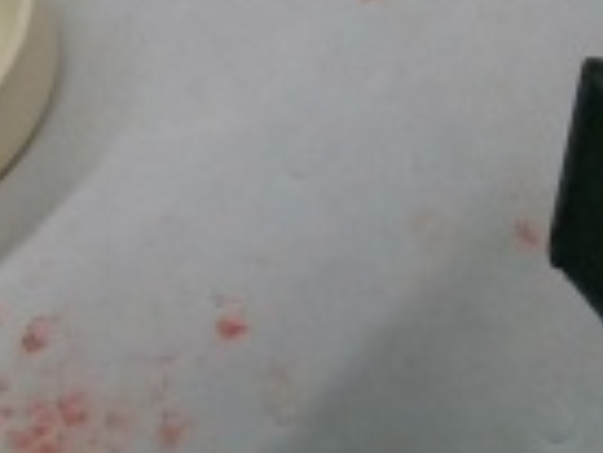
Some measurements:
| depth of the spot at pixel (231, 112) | 16.6 centimetres |
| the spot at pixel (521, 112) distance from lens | 15.6 centimetres |
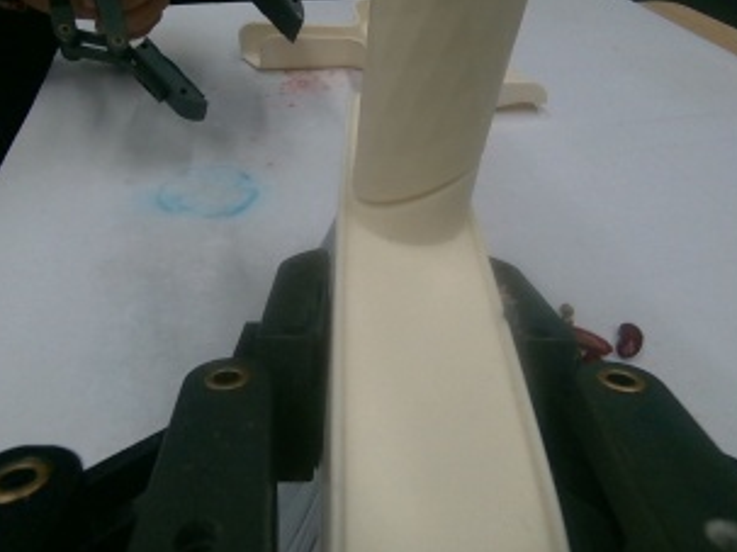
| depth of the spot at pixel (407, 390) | 7.6 centimetres |
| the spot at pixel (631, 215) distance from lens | 24.9 centimetres |
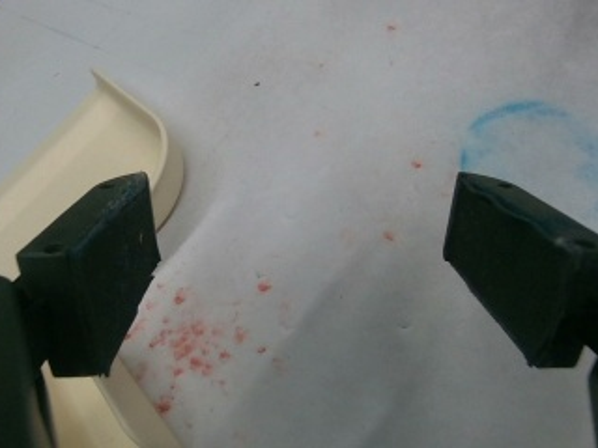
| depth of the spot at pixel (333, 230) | 14.3 centimetres |
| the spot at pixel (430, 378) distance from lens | 11.6 centimetres |
